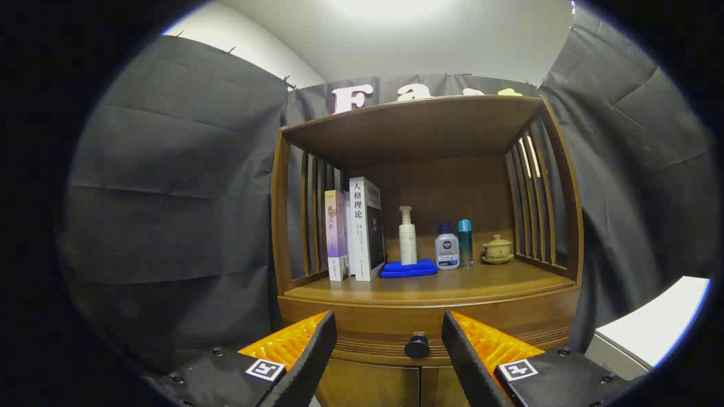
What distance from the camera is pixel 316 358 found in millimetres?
86

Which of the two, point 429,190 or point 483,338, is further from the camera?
point 429,190

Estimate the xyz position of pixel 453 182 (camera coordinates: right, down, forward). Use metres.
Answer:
(0.220, -0.062, 0.515)

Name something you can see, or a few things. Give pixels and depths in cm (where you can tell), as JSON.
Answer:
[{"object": "drawer", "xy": [375, 329]}, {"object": "slim teal bottle", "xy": [465, 242], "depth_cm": 41.7}, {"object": "counter", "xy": [493, 281]}, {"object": "folded blue cloth", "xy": [409, 269]}, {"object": "white pump bottle", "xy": [407, 237], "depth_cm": 42.6}]

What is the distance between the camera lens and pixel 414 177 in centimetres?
54.9

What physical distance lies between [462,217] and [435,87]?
2.233ft

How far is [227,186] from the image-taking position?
2.590 feet

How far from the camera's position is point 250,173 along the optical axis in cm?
89.3

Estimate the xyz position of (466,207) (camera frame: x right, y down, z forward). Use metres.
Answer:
(0.246, 0.008, 0.490)

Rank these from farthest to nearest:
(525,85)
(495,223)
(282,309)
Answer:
(525,85) → (495,223) → (282,309)

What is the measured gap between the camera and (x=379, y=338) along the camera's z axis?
0.238 m

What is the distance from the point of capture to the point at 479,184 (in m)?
0.491

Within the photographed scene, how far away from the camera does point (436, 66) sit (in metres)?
1.450

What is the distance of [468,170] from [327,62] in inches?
71.13

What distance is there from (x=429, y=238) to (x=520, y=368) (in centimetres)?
47.3

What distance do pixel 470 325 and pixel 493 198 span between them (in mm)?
462

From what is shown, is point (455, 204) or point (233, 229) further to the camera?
point (233, 229)

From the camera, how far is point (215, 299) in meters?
0.615
